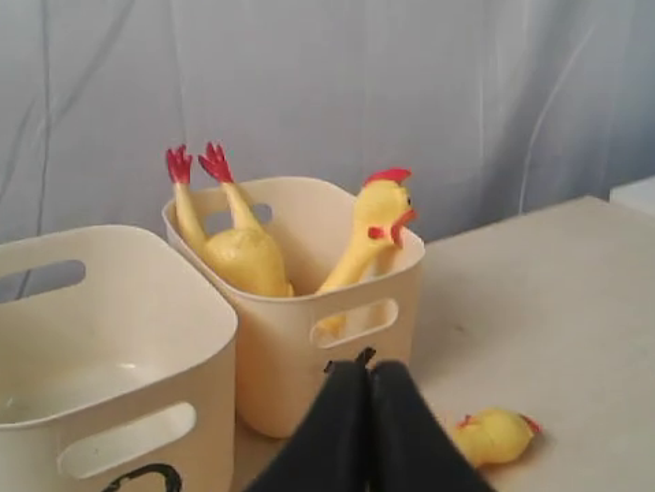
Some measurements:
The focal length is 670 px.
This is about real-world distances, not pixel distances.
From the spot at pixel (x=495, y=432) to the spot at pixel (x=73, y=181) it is 0.525 m.
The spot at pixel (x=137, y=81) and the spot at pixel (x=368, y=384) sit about 0.712 m from each other.
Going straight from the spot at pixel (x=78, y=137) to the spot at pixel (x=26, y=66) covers 0.088 m.
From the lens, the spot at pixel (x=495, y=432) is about 0.515 m away.
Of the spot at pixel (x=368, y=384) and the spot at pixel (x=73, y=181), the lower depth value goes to the spot at pixel (x=368, y=384).
